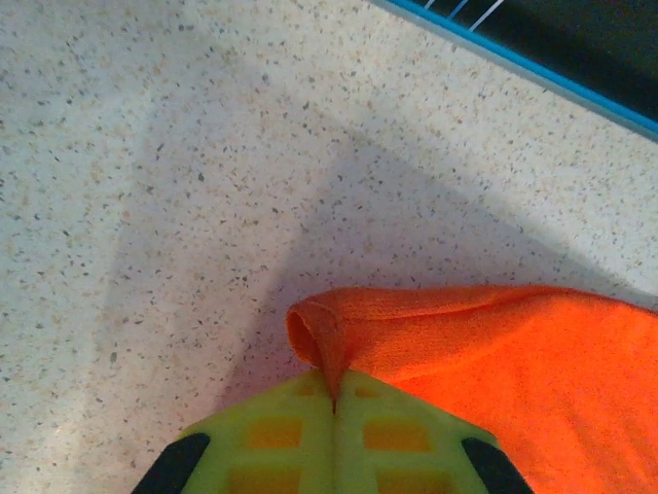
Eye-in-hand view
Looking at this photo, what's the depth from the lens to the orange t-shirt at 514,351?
9.3 in
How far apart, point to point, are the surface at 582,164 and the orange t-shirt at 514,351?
6.1 in
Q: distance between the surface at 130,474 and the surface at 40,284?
4.3 in
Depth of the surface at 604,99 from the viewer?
12.0 in
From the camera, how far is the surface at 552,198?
11.2 in
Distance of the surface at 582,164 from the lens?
11.5 in
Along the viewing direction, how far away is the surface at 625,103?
12.3 in
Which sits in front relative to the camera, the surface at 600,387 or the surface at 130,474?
the surface at 130,474
